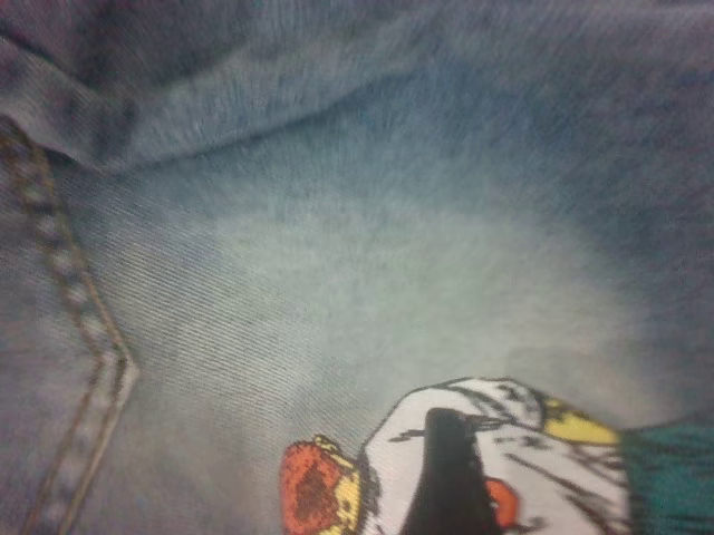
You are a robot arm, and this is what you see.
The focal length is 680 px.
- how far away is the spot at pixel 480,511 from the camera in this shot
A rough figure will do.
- Close to 9 centimetres.
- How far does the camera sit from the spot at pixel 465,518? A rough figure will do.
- The depth is 9 centimetres.
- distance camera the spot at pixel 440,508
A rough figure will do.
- It's about 9 centimetres away.
